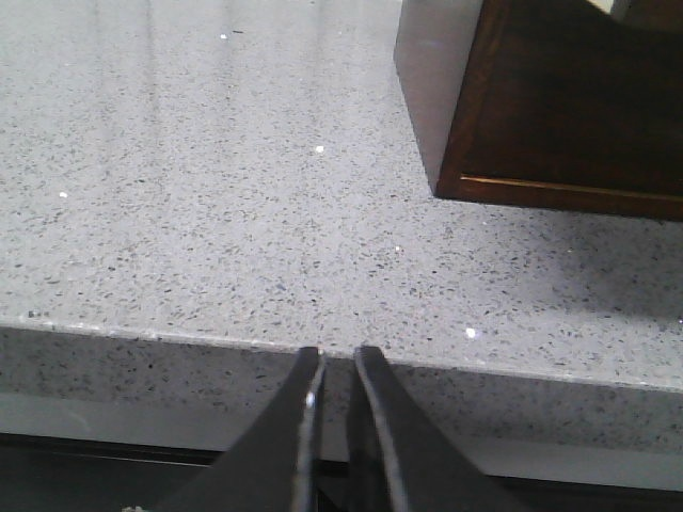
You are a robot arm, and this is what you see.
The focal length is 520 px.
> Camera distance of point (332,166) in inches?
~12.0 in
> Is point (423,490) nearer the camera than point (259,73) is? True or false?
true
> Quick one: depth of point (390,139) in inches?
~13.6 in
> Find the depth of point (236,466). Report lengths in inches.
~2.7 in
> Point (259,73) from point (272,453), distance in inches?
~15.4 in
